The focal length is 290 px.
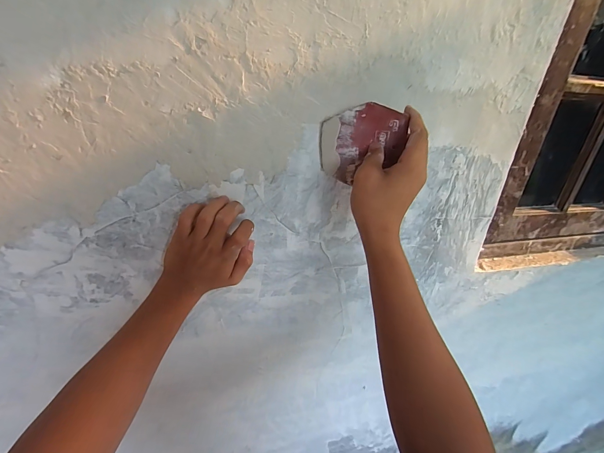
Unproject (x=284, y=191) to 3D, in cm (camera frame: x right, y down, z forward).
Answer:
(-2.3, -4.6, 37.6)

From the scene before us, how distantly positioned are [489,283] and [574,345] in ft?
1.42

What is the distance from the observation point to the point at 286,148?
351 millimetres

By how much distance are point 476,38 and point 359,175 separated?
0.23 metres

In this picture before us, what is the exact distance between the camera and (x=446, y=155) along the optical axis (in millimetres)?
411

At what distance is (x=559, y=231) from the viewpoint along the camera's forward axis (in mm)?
588

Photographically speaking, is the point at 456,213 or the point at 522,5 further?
the point at 456,213

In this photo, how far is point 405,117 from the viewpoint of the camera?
0.32 m

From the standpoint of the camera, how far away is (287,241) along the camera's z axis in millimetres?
411

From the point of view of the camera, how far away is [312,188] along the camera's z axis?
0.38 metres

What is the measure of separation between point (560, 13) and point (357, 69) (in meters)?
0.27

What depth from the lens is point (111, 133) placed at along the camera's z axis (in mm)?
299

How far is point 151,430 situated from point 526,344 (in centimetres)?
82.9

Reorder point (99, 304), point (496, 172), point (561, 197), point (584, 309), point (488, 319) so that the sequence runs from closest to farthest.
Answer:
1. point (99, 304)
2. point (496, 172)
3. point (561, 197)
4. point (488, 319)
5. point (584, 309)

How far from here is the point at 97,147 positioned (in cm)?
30.2

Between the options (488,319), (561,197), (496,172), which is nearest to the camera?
(496,172)

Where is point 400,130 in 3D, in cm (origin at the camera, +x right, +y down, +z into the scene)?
(11.0, -10.7, 32.4)

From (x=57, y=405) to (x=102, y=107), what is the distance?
0.27m

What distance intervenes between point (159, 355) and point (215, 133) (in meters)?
0.25

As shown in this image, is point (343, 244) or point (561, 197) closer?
point (343, 244)

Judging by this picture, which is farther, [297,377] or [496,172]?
[297,377]

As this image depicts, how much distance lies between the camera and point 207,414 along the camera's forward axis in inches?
21.48

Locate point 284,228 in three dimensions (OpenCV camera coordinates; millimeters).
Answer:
(-24, 3, 401)
